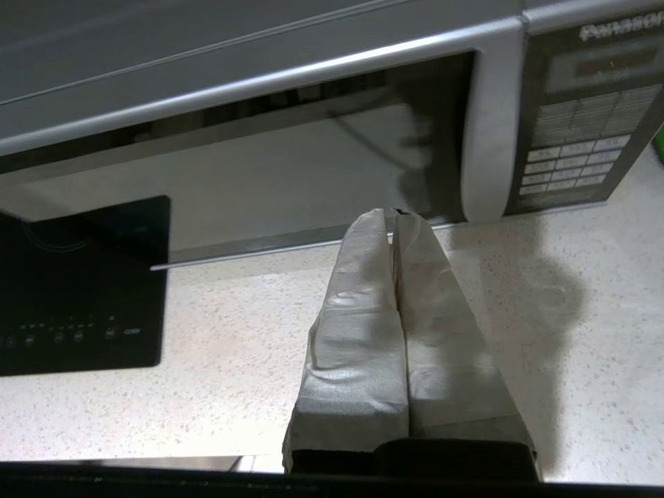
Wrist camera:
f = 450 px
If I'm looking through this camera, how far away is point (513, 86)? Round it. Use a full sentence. The depth of point (513, 86) is 0.22 metres.
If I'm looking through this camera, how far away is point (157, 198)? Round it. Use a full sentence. The depth of point (157, 198) is 0.35 metres.
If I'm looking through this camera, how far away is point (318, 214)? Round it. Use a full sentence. The depth of point (318, 214) is 0.40 metres.
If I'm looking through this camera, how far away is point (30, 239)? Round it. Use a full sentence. The depth of point (30, 239) is 0.65 metres.
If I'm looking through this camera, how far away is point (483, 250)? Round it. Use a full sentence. The depth of point (483, 250) is 0.44 metres.
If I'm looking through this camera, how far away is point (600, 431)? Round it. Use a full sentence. The depth of point (600, 431) is 0.37 metres.
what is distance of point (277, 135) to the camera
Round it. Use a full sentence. The distance from the camera to point (277, 135) is 0.27 metres.
